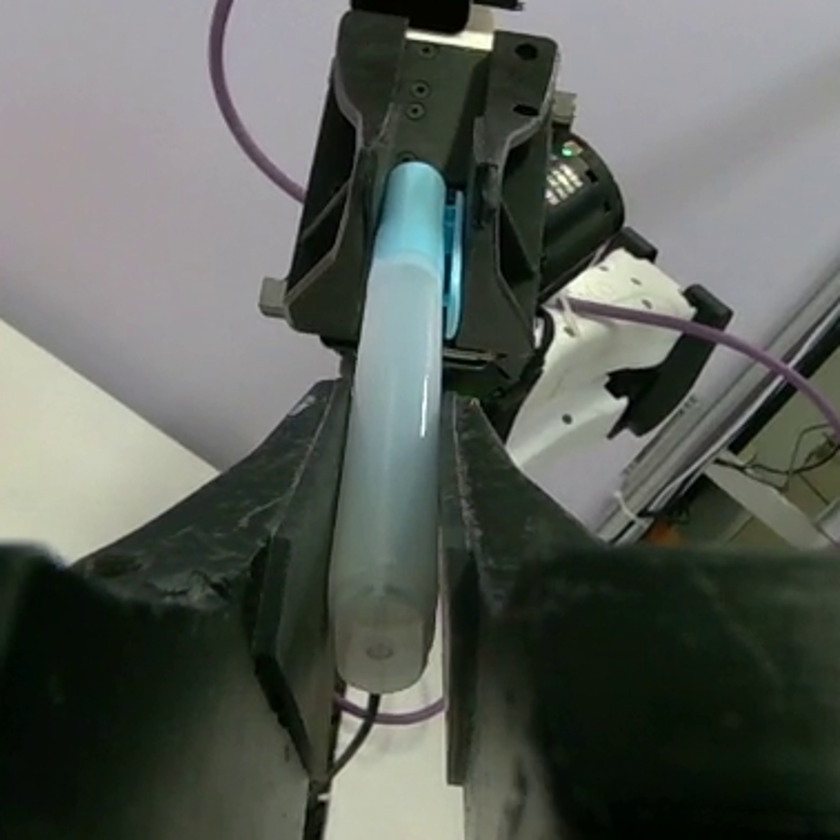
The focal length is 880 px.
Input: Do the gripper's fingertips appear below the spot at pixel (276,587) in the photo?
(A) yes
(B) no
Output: B
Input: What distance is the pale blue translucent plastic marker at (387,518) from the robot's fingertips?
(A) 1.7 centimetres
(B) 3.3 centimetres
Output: B
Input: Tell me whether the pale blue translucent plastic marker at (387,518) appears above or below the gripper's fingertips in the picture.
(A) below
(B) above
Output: A
